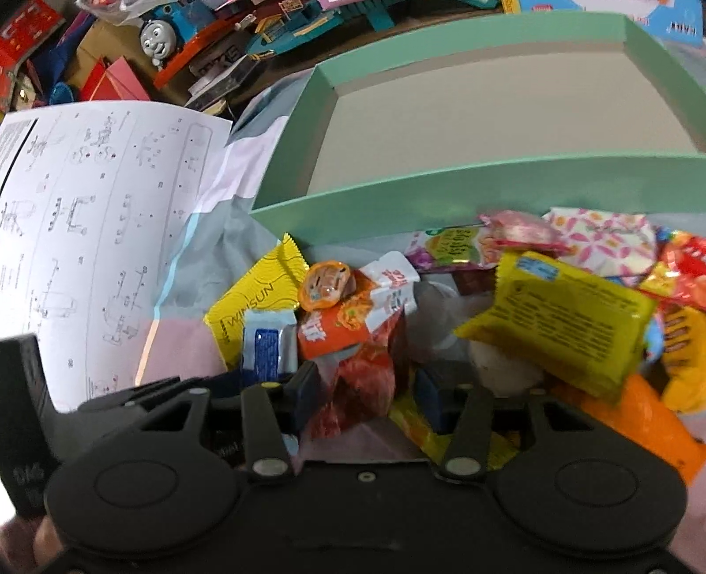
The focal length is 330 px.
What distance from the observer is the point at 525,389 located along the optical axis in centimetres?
14.8

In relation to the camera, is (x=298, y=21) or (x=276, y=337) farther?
(x=298, y=21)

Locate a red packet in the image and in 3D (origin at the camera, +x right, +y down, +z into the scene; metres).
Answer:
(366, 375), at (0.000, 0.036, 0.135)

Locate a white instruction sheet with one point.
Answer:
(88,212)

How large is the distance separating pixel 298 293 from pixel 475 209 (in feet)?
0.438

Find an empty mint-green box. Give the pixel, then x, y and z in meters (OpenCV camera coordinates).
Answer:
(441, 203), at (0.048, -0.056, 0.200)

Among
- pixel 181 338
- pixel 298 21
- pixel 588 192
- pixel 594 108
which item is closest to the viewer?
pixel 588 192

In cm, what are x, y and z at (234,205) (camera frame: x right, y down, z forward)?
(-15.2, -9.9, 35.0)

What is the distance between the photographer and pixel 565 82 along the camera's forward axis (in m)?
0.228

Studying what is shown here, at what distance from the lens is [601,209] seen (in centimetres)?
16.9

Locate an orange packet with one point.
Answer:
[639,424]

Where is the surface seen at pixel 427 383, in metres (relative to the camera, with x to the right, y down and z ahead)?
(0.022, 0.032, 0.110)

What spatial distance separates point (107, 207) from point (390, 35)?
49.7cm

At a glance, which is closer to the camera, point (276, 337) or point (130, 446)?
point (130, 446)

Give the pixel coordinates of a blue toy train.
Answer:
(163, 31)

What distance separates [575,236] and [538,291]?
0.051m

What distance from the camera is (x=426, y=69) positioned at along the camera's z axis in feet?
1.037

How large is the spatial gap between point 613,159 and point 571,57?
23.2 centimetres

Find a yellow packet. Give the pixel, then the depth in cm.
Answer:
(569, 326), 12.2 cm

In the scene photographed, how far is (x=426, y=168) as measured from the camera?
0.254 m

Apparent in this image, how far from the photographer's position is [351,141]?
315 millimetres

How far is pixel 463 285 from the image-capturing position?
195 mm

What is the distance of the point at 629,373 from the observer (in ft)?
0.329
